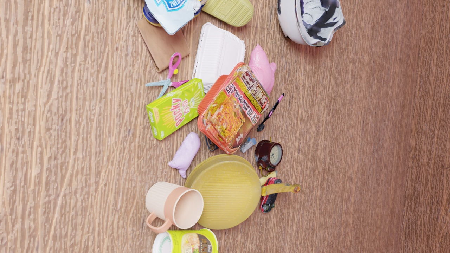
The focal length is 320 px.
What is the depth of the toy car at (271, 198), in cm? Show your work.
Endpoints: (274, 177), (264, 212)
Physical size ~ 11.8 cm
Size in pixels = sqrt((274 - 264)**2 + (212 - 177)**2) = 36 px
Depth = focal length * physical size / size in pixels = 320 * 11.8 / 36 = 104.9 cm
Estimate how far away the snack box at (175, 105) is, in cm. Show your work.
Endpoints: (150, 124), (204, 92)
Physical size ~ 14.4 cm
Size in pixels = sqrt((204 - 150)**2 + (124 - 92)**2) = 63 px
Depth = focal length * physical size / size in pixels = 320 * 14.4 / 63 = 73.1 cm
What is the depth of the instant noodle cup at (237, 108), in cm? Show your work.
Endpoints: (256, 77), (209, 139)
Physical size ~ 18.7 cm
Size in pixels = sqrt((256 - 209)**2 + (139 - 77)**2) = 78 px
Depth = focal length * physical size / size in pixels = 320 * 18.7 / 78 = 76.7 cm
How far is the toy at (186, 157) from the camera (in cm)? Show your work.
Endpoints: (197, 134), (174, 168)
Physical size ~ 9.9 cm
Size in pixels = sqrt((197 - 174)**2 + (168 - 134)**2) = 41 px
Depth = focal length * physical size / size in pixels = 320 * 9.9 / 41 = 77.3 cm
